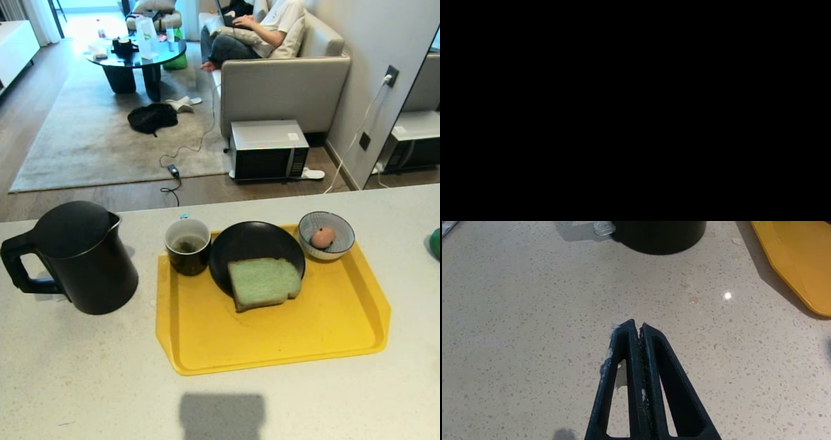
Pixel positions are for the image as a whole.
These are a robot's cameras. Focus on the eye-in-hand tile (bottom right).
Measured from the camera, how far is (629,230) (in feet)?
1.44

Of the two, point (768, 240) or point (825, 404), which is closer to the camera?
point (825, 404)

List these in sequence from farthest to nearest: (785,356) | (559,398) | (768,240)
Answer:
(768,240) → (785,356) → (559,398)

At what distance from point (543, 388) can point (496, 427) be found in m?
0.06

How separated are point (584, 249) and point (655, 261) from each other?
0.10 metres

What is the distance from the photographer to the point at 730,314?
41.5 cm

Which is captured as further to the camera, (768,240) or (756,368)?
(768,240)

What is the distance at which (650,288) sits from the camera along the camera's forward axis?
43.0 centimetres

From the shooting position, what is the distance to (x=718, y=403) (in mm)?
353

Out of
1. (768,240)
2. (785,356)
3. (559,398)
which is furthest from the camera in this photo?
(768,240)

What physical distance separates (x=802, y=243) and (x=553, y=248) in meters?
0.34

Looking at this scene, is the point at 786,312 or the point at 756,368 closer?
the point at 756,368

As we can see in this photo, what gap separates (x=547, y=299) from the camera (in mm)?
412

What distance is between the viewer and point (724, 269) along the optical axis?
0.46 m

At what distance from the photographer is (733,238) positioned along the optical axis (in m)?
0.49

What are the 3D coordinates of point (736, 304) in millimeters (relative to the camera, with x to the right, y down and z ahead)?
(121, -31, 424)

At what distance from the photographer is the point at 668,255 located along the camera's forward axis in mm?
463

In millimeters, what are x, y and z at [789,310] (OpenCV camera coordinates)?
(183, -24, 424)

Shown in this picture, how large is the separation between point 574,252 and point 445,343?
20.4cm

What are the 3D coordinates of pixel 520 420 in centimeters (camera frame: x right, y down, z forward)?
(-11.9, 9.2, 32.9)

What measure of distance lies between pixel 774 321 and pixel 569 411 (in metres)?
0.26

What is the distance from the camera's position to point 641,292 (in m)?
0.43

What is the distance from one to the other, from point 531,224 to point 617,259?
0.14m
